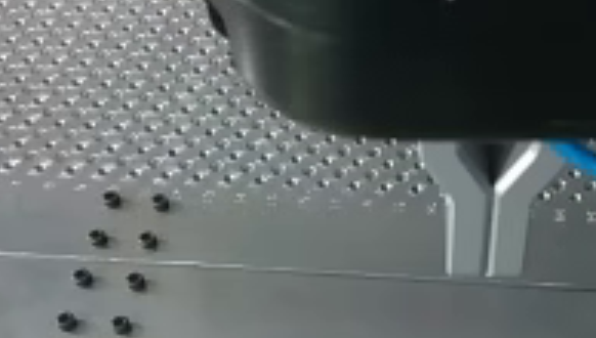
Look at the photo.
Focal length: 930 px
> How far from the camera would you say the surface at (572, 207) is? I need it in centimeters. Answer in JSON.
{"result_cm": 56.3}
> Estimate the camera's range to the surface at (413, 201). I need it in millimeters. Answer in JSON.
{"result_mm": 576}
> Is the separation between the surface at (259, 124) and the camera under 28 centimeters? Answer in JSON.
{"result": false}
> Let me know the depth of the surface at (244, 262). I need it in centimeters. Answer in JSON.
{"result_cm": 55.4}
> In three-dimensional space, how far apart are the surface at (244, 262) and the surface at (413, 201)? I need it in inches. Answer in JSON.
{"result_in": 4.4}
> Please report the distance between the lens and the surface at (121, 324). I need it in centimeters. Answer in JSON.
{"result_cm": 53.1}
